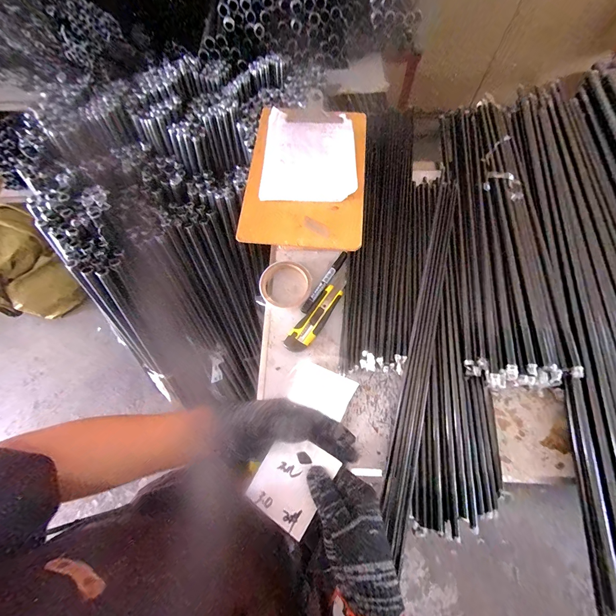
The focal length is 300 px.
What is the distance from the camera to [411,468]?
42.3cm

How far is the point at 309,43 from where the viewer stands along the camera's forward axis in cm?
71.4

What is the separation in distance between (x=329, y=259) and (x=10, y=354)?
1.677 metres

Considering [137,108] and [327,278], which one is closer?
[327,278]

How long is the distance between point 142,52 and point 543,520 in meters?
2.028

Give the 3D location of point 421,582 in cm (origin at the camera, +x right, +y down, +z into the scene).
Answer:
(39.8, 96.4, 103.9)

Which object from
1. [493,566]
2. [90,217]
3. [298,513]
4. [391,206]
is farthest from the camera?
[493,566]

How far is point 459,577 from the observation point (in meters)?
1.042

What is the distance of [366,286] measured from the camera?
530mm

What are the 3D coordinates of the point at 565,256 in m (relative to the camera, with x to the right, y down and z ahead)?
(0.447, -0.090, 0.514)

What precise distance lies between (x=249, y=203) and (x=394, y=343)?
12.63 inches

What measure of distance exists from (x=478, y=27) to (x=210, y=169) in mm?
1575

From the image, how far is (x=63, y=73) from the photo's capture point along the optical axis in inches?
28.07

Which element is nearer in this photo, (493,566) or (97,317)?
(493,566)

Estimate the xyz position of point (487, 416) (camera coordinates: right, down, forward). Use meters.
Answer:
(0.274, 0.166, 0.453)

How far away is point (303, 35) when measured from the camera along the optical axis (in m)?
0.698

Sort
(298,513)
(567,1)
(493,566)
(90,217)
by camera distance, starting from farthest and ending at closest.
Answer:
(567,1) → (493,566) → (90,217) → (298,513)

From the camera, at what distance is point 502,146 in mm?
581

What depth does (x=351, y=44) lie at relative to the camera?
726mm

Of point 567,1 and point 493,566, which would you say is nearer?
point 493,566

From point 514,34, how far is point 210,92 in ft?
4.960

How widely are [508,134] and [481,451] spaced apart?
59.7 centimetres

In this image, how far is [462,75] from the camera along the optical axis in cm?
153.6
